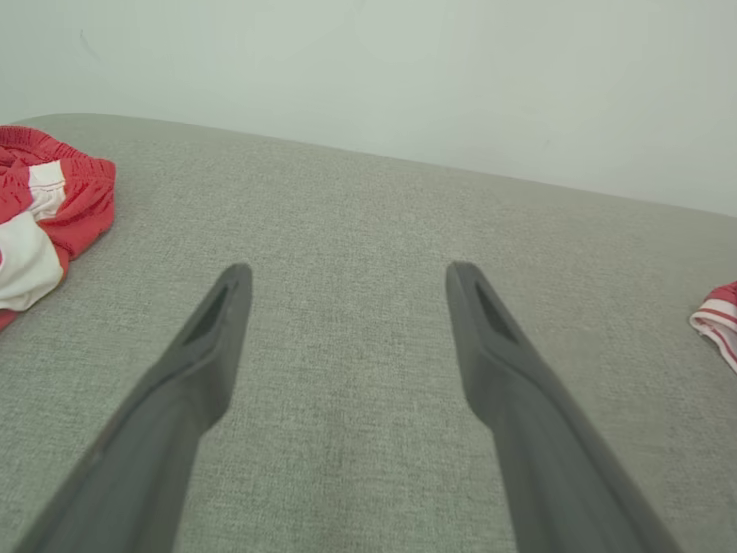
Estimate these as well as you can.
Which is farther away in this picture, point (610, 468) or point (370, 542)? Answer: point (370, 542)
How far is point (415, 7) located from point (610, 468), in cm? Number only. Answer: 57.1
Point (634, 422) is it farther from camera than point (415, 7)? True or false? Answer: False
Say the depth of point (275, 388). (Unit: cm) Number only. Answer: 21.3
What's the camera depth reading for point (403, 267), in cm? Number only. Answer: 29.5
